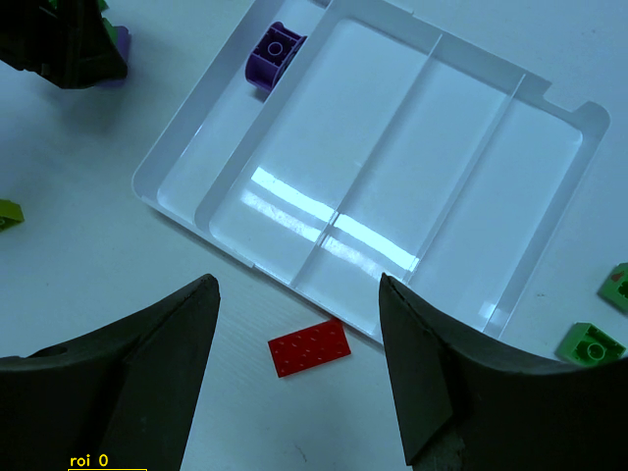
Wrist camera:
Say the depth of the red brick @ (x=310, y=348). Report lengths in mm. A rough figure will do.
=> 319 millimeters
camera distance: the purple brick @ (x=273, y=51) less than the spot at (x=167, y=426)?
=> no
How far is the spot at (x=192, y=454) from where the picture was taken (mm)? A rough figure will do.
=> 330 millimeters
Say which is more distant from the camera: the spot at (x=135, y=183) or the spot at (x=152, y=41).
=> the spot at (x=152, y=41)
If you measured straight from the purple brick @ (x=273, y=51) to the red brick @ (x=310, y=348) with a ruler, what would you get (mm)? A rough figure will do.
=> 265 millimeters
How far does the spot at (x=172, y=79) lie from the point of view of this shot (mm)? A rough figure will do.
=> 392 millimeters
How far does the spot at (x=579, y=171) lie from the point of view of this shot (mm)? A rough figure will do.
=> 322 millimeters
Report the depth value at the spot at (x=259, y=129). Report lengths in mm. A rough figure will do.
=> 358 millimeters
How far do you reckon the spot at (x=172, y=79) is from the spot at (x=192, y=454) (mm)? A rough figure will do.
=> 359 millimeters
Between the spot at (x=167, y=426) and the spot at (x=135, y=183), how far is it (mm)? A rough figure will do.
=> 279 millimeters
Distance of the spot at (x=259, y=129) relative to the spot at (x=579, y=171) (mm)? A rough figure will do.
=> 282 millimeters
